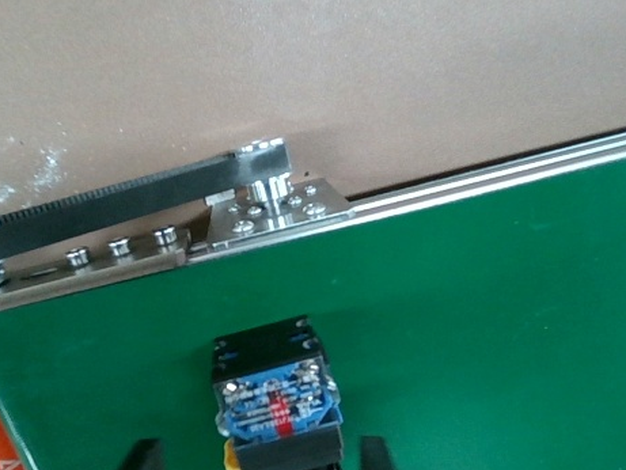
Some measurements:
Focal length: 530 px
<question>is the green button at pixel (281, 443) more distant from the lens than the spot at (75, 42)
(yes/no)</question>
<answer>No.</answer>
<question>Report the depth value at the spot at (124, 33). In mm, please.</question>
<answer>Approximately 205 millimetres.</answer>
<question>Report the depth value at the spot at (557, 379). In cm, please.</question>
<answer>Approximately 19.6 centimetres.</answer>
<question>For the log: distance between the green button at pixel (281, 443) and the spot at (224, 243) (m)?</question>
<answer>Approximately 0.064 metres.</answer>
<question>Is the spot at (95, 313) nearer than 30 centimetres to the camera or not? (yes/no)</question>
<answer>Yes.</answer>
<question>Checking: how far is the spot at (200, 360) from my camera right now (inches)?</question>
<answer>Approximately 6.9 inches.</answer>
